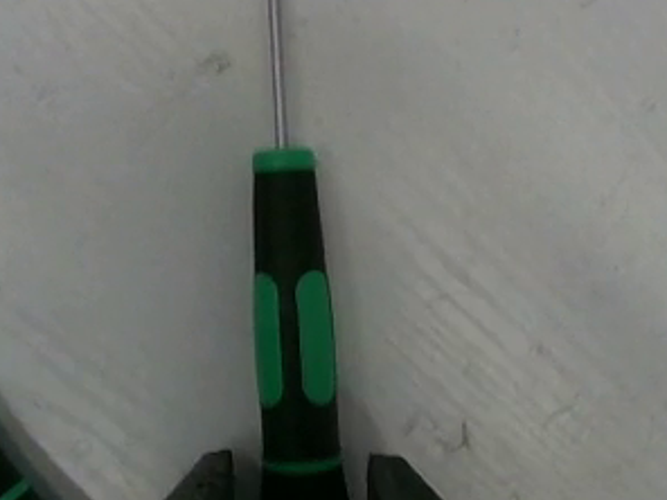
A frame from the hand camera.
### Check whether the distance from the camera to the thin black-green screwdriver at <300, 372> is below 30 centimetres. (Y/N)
Y

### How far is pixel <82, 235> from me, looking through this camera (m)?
About 0.144 metres.

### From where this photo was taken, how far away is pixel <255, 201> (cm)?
Close to 14.0 centimetres.

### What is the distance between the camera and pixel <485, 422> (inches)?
Looks like 6.0 inches.

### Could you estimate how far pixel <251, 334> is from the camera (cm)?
Depth: 14.7 centimetres.

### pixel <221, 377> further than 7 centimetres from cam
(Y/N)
Y

